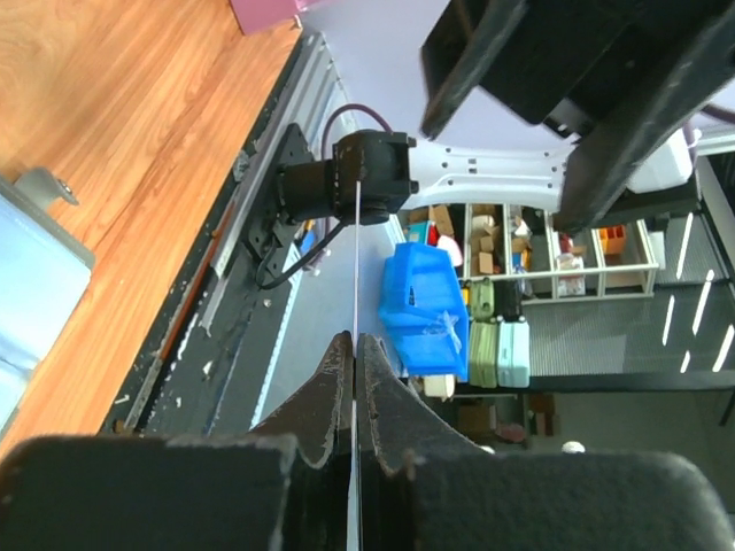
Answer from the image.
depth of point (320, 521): 0.051 m
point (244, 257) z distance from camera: 0.481 m
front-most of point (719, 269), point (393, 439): Point (393, 439)
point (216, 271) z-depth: 0.440 m
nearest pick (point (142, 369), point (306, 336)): Point (142, 369)
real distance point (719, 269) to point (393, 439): 5.208 m
